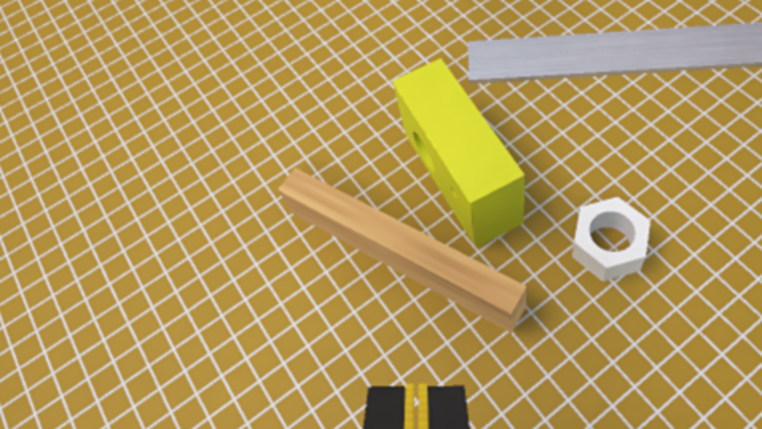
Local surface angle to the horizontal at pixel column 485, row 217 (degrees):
90
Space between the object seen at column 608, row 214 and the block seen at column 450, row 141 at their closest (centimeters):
2.1
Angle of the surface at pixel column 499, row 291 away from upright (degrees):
90
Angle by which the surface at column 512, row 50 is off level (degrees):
0
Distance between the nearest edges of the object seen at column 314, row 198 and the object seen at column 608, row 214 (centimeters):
2.7
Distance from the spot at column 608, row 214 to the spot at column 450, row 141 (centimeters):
6.7
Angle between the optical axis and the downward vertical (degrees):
29
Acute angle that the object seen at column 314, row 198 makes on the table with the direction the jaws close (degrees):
32
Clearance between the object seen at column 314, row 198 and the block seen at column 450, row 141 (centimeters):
1.2
